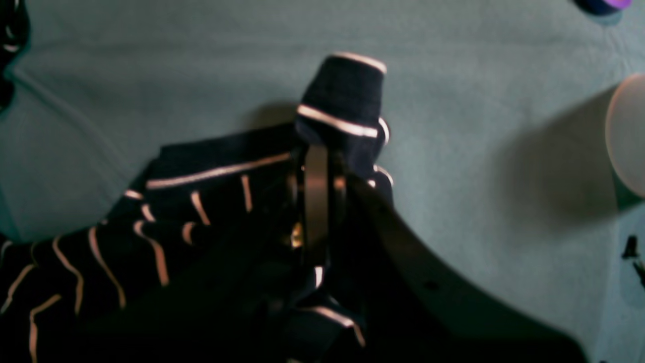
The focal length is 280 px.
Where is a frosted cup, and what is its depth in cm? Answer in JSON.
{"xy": [626, 112], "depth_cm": 16.0}
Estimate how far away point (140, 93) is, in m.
0.157
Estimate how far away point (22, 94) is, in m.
0.154
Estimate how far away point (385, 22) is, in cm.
16.4
